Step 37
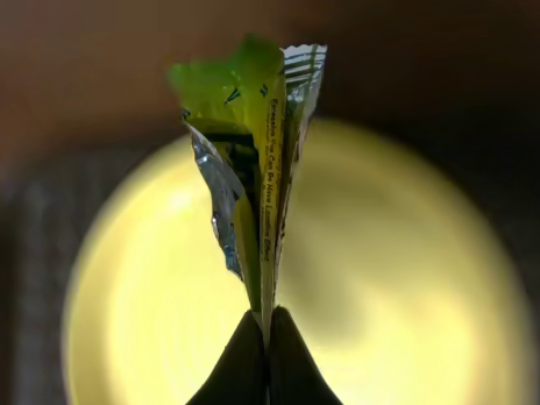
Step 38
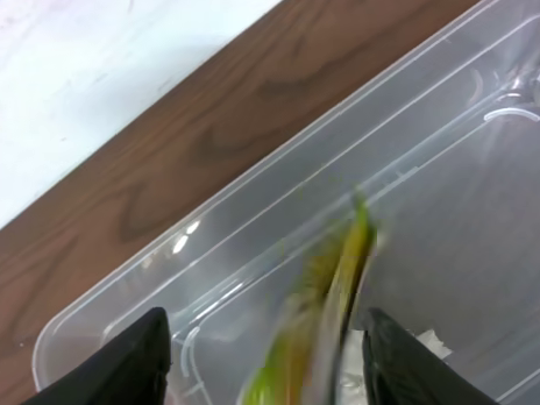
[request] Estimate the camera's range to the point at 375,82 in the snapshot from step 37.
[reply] 181 mm
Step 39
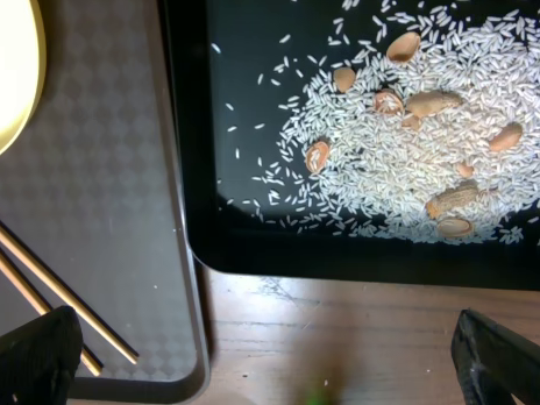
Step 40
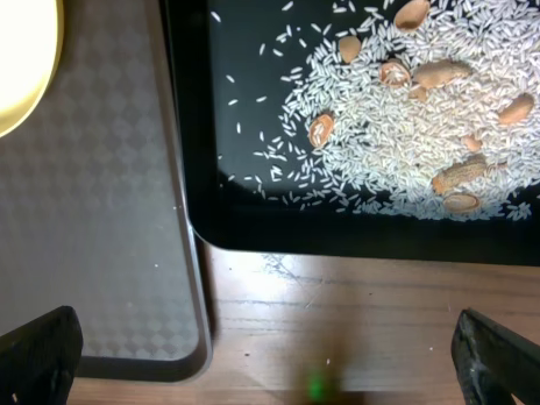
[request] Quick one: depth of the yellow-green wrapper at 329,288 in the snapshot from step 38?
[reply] 238 mm
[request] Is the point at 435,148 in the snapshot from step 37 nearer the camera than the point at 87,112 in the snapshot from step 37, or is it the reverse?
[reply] the point at 435,148 in the snapshot from step 37
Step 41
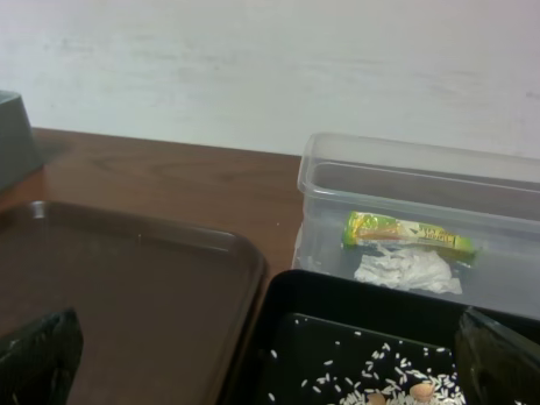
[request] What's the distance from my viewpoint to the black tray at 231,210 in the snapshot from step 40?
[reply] 261 mm
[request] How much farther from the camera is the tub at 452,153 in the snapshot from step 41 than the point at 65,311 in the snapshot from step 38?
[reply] 408 mm
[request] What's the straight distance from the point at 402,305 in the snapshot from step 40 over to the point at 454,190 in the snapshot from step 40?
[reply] 100 mm
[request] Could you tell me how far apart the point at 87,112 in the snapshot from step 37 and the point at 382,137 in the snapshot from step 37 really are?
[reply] 159 mm
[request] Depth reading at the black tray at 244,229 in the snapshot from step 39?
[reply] 266 mm
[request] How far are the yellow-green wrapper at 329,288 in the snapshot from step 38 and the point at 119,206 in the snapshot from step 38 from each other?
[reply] 189 mm
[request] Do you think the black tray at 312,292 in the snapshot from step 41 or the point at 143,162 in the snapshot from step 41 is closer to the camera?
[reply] the black tray at 312,292 in the snapshot from step 41
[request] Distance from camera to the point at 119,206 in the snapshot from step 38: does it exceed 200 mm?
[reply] yes
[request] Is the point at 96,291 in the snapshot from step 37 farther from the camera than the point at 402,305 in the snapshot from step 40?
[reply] no
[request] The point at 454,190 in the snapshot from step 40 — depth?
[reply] 239 mm
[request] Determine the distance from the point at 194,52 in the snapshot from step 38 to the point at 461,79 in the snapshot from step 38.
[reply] 216 mm
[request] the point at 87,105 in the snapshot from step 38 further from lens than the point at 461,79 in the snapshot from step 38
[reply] yes
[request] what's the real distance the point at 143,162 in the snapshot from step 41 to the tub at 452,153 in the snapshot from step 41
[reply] 466 mm
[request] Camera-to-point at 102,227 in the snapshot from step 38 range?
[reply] 312 mm
